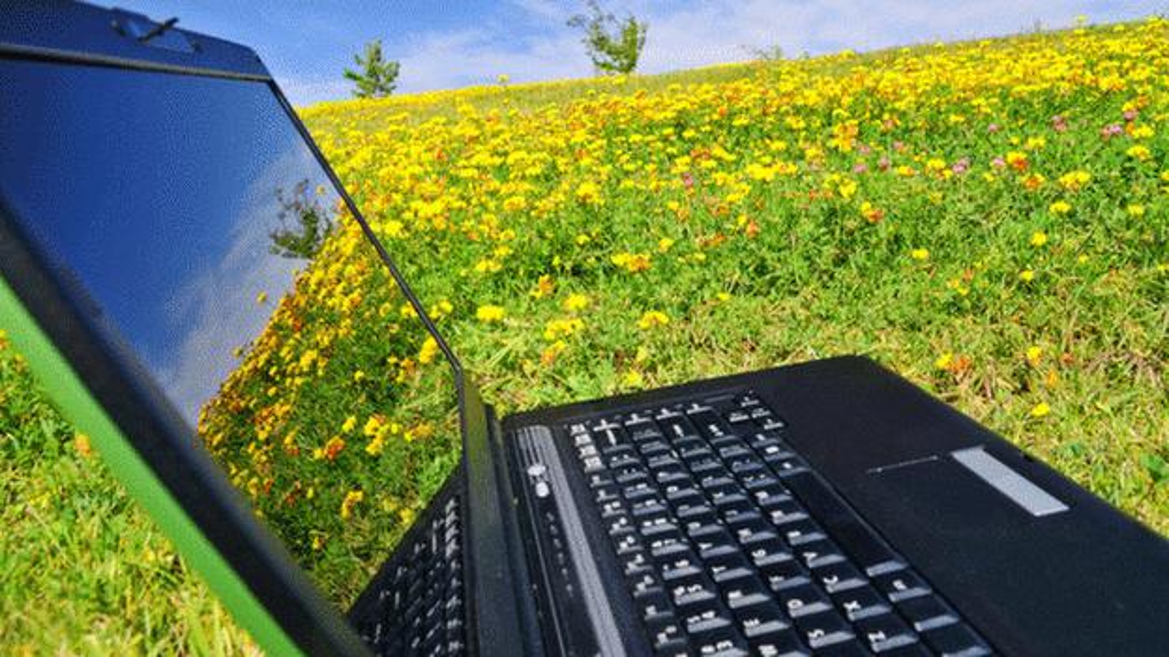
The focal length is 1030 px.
Find out if the black key @ <843, 525> is farther than 1200 mm from the camera
Answer yes or no. Answer: no
Give me the depth of the surface at <868, 564>. In mm, please. No need to be exact. Number only. Answer: 450
dist the surface at <868, 564> to the surface at <47, 349>, in mm? No need to be exact. Number only. Answer: 335
How far back from the lens is the surface at <44, 309>, in mm? No need to be exact. Number only. Answer: 268
What is the distance between the camera and the surface at <600, 554>, in mm? No need to be exact. Number only. Answer: 482
Report the depth value at the surface at <47, 349>. In mm, please. No need to be exact. Number only. Answer: 268
Between the surface at <600, 554> and the black key @ <843, 525>, how far is it, in mm? No need to be exact. Number only. Answer: 114
